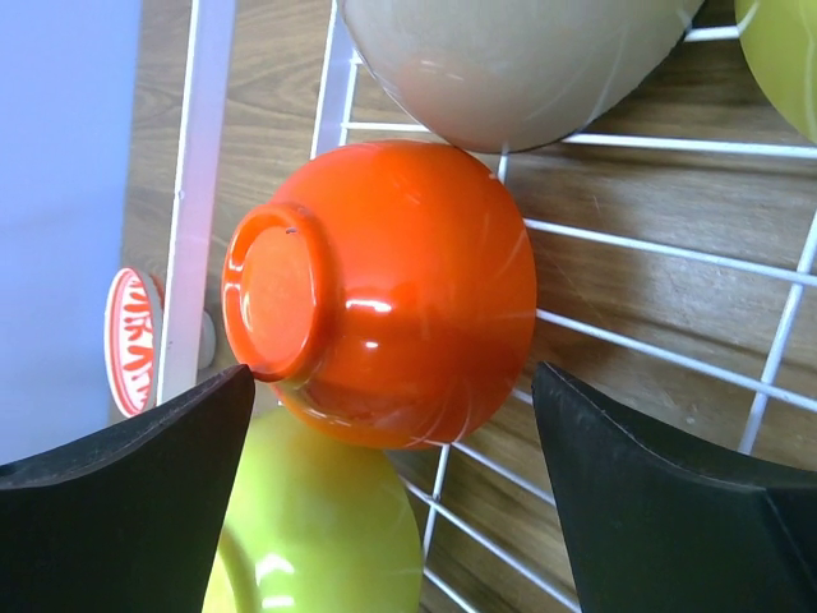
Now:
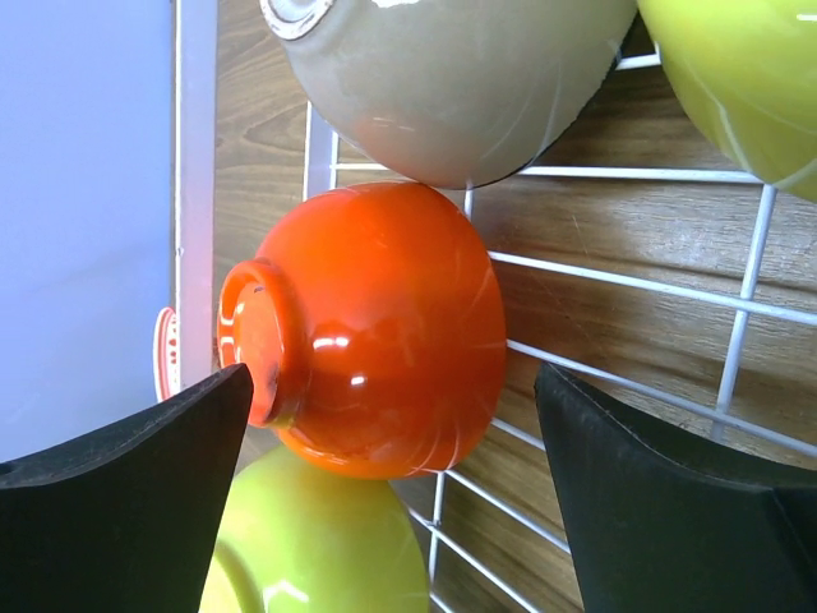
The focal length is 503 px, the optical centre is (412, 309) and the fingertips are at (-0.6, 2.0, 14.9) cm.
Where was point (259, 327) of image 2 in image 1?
[279, 275]
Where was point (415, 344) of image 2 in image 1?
[448, 306]
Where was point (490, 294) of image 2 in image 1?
[523, 261]
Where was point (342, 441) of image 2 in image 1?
[350, 404]
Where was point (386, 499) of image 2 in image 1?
[381, 471]
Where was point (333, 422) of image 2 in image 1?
[349, 383]
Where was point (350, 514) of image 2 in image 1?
[343, 484]
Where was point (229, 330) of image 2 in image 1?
[236, 276]
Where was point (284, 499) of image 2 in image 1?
[274, 467]
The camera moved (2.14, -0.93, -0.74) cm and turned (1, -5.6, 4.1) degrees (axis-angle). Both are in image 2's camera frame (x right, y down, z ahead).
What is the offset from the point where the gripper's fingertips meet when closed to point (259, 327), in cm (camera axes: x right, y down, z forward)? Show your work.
Match in image 1: (279, 275)
Lens distortion: small
With the camera's turn undone = (279, 275) rotated by (-1, 5.6, -4.1) degrees = (329, 292)
Shift in x = 329 - 259 = 70 px
Pixels from centre = 329 - 412 = -83 px
Depth = (focal length · move right - pixels from centre · move ahead) / shift = (503 · 2.14 - (-83) · (-0.74)) / 70 = (1076.42 - 61.42) / 70 = 1015 / 70 = 14.5 cm
Right of the camera = (x - centre x) · depth / focal length = (259 - 412) · 14.5 / 503 = -4.4 cm
Down from the camera = (y - centre y) · depth / focal length = (327 - 309) · 14.5 / 503 = 0.5 cm
From the fingertips = (right, down, depth) - fingertips = (-4.4, 0.5, 14.5) - (-0.6, 2.0, 14.9) = (-3.8, -1.5, -0.4) cm
Between the fingers? maybe
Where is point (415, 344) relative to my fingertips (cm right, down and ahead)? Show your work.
Match in image 1: (448, 306)
Lens distortion: small
With the camera's turn undone = (448, 306) rotated by (-1, 5.6, -4.1) degrees = (498, 310)
Shift in x = 498 - 415 = 83 px
Pixels from centre = 498 - 412 = 86 px
Depth = (focal length · move right - pixels from centre · move ahead) / shift = (503 · 2.14 - 86 · (-0.74)) / 83 = (1076.42 - (-63.64)) / 83 = 1140.06 / 83 = 13.7 cm
Right of the camera = (x - centre x) · depth / focal length = (415 - 412) · 13.7 / 503 = 0.1 cm
Down from the camera = (y - centre y) · depth / focal length = (344 - 309) · 13.7 / 503 = 1.0 cm
From the fingertips = (right, down, depth) - fingertips = (0.1, 1.0, 13.7) - (-0.6, 2.0, 14.9) = (0.7, -1.0, -1.2) cm
Between the fingers? maybe
